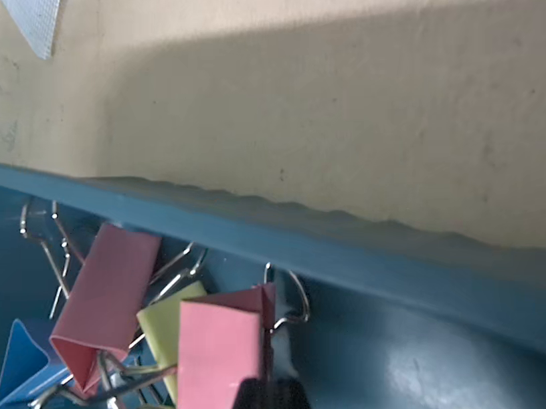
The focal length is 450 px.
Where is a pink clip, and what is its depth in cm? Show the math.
Location: (98, 325)
Endpoints: (71, 292), (137, 323)
Size in the image = sqrt((137 - 71)^2 + (323 - 292)^2) = 73 px
Real size: about 2.5 cm
Depth = focal length * real size / size in the image = 450 * 2.5 / 73 = 15.4 cm
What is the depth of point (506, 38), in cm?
10.5
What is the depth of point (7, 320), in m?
0.190
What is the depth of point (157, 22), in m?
0.190
